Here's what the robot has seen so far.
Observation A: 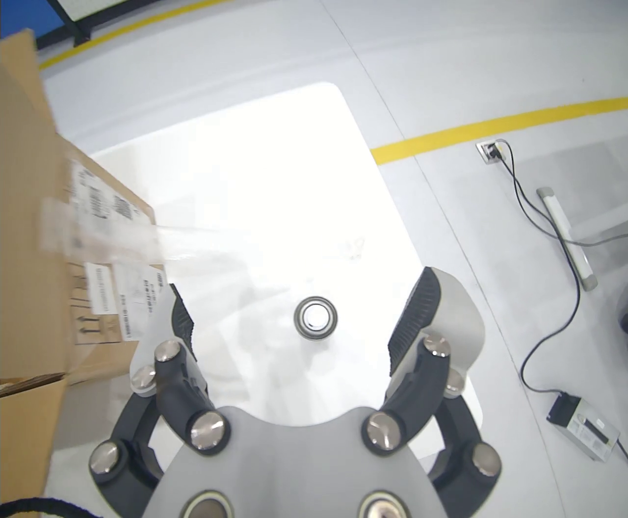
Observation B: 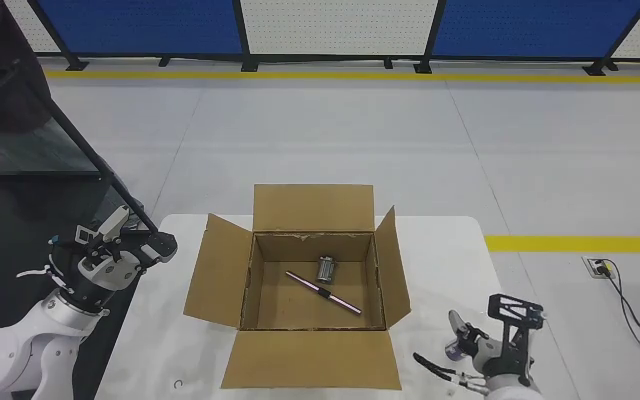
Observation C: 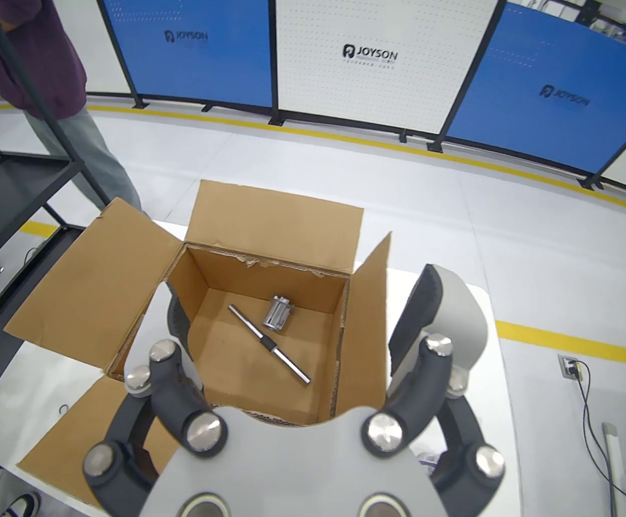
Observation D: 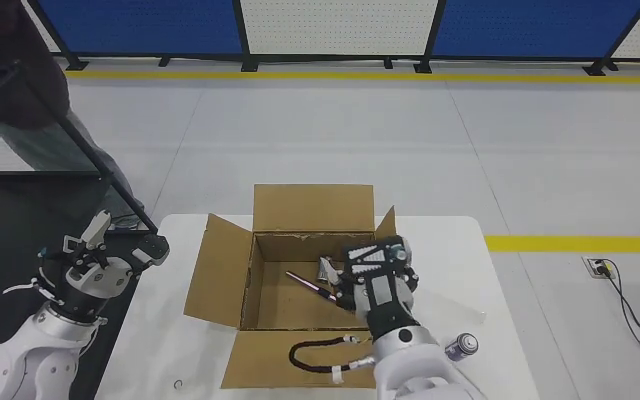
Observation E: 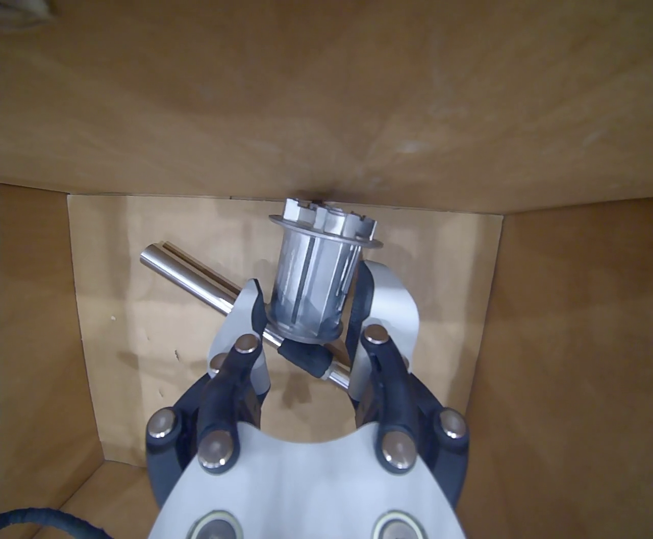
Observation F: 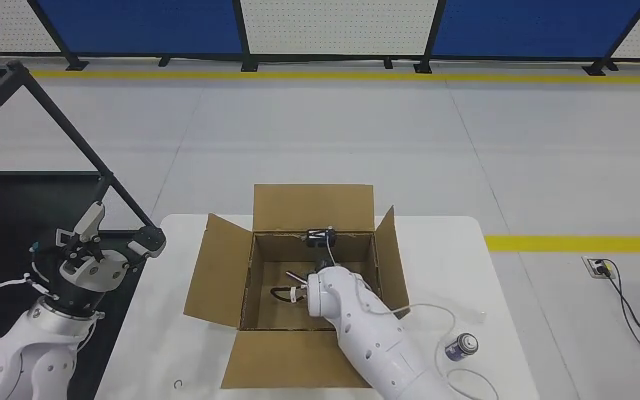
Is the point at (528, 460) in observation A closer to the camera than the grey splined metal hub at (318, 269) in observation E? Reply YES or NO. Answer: NO
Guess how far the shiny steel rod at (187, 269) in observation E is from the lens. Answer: approximately 0.15 m
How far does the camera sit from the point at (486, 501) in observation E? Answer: approximately 0.14 m
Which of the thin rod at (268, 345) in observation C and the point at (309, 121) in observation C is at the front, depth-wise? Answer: the thin rod at (268, 345) in observation C
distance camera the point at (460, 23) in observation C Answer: approximately 1.50 m
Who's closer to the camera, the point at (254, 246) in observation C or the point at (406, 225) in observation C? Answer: the point at (254, 246) in observation C
